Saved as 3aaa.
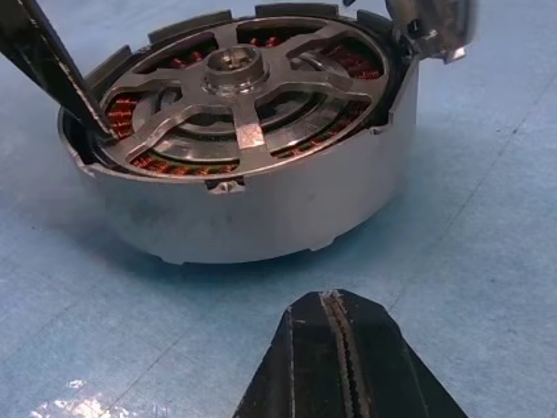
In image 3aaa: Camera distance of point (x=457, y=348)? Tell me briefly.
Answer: Close to 10.7 centimeters.
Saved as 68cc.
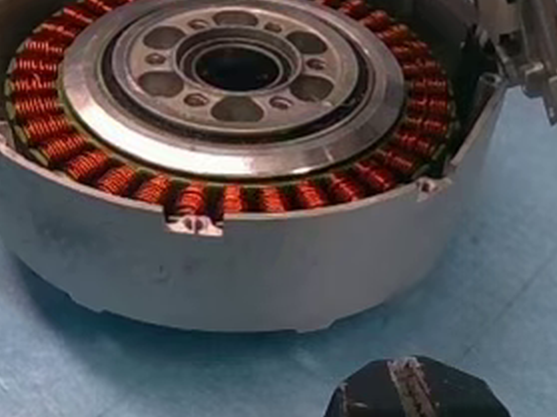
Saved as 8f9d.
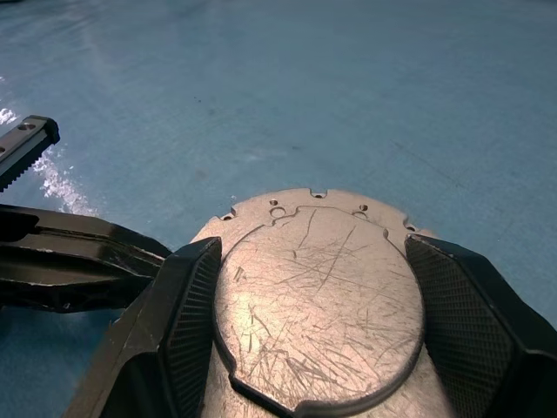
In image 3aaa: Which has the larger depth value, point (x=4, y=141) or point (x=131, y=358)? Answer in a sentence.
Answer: Point (x=4, y=141) is farther.
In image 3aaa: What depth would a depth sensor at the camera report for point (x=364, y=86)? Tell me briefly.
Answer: Somewhere near 13.5 centimeters.
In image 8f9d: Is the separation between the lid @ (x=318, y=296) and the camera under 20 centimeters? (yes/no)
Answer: yes
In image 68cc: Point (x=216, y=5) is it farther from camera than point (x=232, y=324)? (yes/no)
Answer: yes
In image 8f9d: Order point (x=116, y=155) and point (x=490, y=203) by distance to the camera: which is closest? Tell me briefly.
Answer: Point (x=490, y=203), by the look of it.
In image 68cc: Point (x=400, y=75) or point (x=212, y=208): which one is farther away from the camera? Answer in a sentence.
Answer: Point (x=400, y=75) is further away.
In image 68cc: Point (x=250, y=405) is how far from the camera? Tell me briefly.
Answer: Close to 12.6 centimeters.
